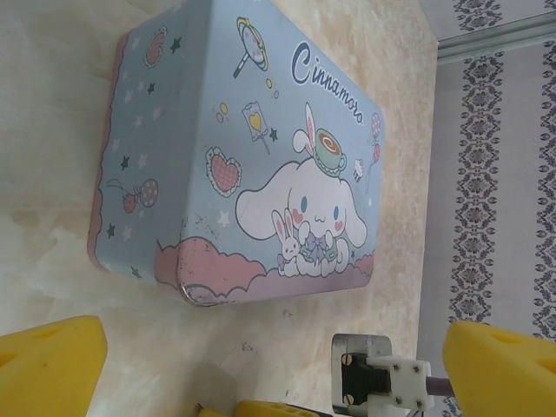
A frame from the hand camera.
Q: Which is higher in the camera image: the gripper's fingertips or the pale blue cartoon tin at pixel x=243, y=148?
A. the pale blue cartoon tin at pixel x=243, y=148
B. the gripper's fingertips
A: A
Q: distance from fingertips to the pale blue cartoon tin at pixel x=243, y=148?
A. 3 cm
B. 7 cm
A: B
